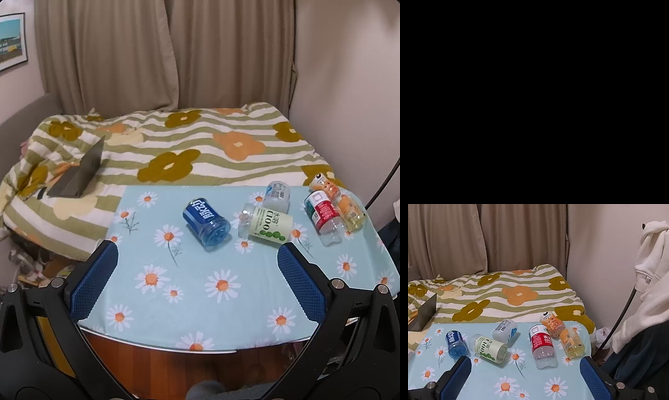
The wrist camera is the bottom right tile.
the red-labelled cup seen at (542,348) aperture needed: 0.061m.
3D distance between the red-labelled cup seen at (542,348) and the blue daisy cloth seen at (524,388): 0.121m.
sensor-to-white-grey cup seen at (505,332) distance: 0.403m.
the red-labelled cup seen at (542,348) length: 0.135m.
